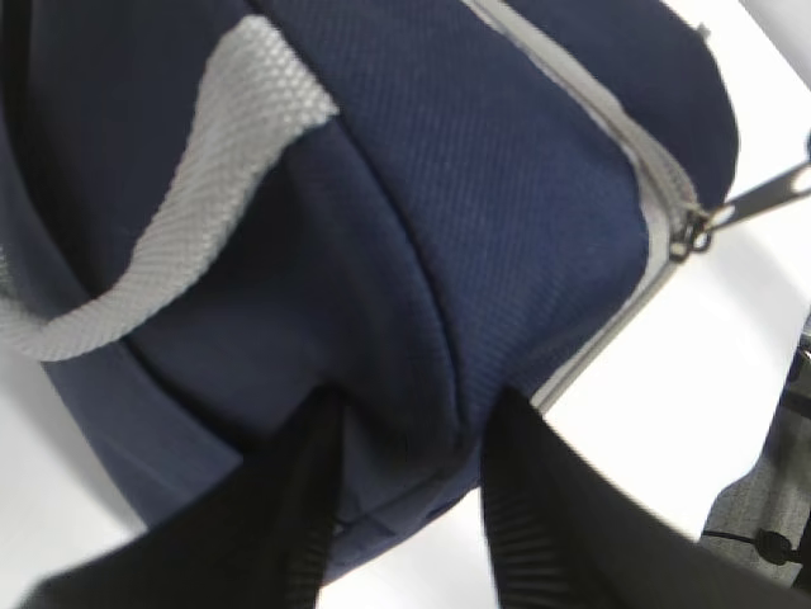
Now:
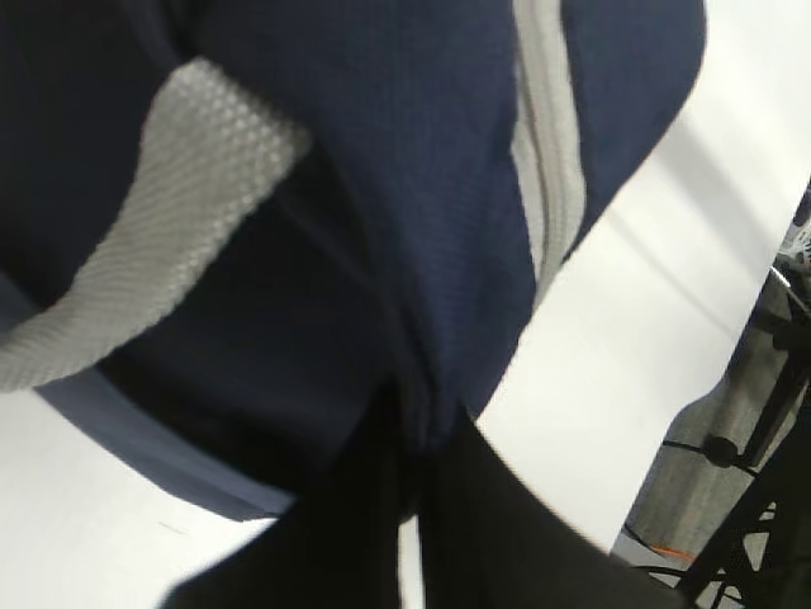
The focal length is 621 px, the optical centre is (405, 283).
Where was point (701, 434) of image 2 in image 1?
[751, 528]
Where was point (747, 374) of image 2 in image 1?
[792, 464]
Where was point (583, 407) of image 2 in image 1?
[621, 479]
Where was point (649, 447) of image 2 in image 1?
[690, 520]
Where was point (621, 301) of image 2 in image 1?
[649, 373]
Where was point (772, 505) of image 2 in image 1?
out of view
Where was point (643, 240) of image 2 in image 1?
[665, 315]
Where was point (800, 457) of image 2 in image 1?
out of view
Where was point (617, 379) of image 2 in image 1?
[652, 451]
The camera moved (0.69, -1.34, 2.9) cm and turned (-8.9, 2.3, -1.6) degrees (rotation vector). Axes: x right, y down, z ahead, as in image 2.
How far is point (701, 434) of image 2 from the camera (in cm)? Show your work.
In image 1: (751, 528)
Lens distortion: small
With the camera's turn undone = (751, 528) rotated by (8.9, -2.3, 1.6) degrees = (699, 427)
Disparity in y = 427 - 434 = -7 px, too small to triangulate
Depth ≈ 150.9 cm
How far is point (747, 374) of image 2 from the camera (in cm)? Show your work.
In image 1: (792, 464)
Lens distortion: small
With the camera's turn undone = (792, 464) rotated by (8.9, -2.3, 1.6) degrees = (743, 370)
Disparity in x = 743 - 747 = -4 px, too small to triangulate
Depth ≈ 160.6 cm
